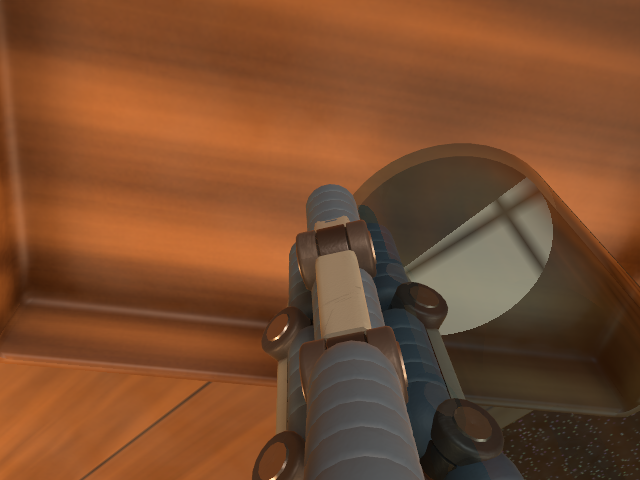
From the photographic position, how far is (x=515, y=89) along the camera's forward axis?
0.670 ft

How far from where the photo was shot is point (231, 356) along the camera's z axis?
233 mm

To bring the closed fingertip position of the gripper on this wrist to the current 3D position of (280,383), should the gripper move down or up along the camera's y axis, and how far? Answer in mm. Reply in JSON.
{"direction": "down", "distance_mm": 33}

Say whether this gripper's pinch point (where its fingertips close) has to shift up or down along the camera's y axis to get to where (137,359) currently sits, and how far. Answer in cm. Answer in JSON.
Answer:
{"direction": "down", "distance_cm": 4.4}

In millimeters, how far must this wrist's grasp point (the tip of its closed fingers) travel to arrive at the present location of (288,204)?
54

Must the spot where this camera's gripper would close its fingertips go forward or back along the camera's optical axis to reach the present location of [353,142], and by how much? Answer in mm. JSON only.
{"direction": "forward", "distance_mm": 35}

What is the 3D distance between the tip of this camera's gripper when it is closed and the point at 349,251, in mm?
43

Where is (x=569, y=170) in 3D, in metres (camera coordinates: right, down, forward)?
(0.099, -0.027, 0.223)

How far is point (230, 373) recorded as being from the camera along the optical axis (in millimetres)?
226

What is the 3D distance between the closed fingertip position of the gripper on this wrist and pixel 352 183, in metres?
0.052

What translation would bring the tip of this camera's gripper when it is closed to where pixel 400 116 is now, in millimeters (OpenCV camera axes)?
(23, -49, 31)

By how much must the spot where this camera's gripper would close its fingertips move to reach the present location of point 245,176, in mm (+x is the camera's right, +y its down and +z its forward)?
(-35, -28, 40)

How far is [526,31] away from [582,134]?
48 millimetres

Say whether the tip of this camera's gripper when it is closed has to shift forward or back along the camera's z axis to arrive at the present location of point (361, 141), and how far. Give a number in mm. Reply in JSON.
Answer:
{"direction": "forward", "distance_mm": 35}

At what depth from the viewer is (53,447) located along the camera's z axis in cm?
29.9

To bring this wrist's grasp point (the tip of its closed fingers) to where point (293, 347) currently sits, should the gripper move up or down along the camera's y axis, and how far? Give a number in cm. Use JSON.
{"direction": "down", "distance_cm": 2.4}

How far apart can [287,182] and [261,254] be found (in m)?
0.035

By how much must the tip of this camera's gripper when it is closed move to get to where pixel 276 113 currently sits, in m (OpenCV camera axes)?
(-0.022, -0.049, 0.028)

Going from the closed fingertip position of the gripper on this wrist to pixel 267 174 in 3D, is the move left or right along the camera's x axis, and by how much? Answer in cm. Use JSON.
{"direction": "left", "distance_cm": 2.6}

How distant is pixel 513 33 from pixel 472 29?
15 millimetres
